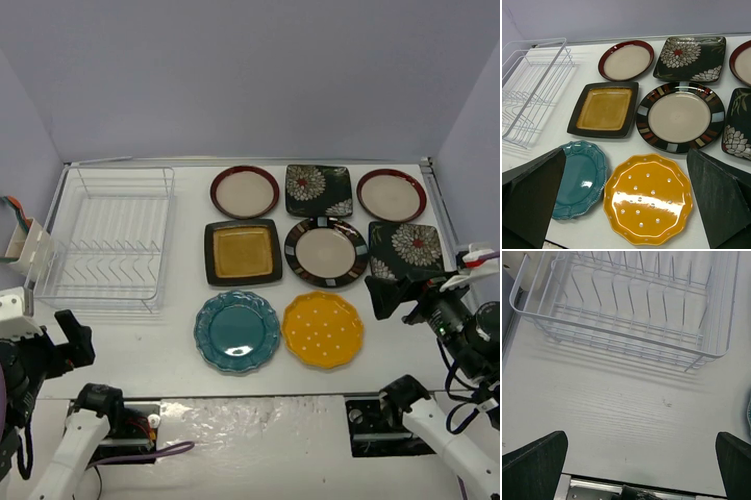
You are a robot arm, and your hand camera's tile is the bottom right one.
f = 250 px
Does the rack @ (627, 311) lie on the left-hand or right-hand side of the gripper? Left.
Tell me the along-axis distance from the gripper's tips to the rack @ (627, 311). 0.355 metres.
